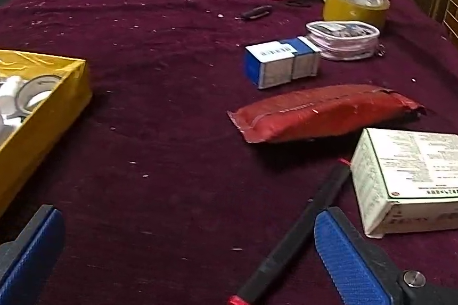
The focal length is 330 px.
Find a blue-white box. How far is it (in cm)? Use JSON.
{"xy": [280, 64], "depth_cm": 32.0}
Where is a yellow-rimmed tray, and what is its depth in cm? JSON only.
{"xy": [46, 117], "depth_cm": 25.8}
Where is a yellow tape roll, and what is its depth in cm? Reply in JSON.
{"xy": [354, 5], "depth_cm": 41.4}
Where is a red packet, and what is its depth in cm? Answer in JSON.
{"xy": [322, 112], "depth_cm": 23.4}
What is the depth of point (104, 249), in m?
0.198
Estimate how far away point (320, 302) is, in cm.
16.4
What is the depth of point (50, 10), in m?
0.539
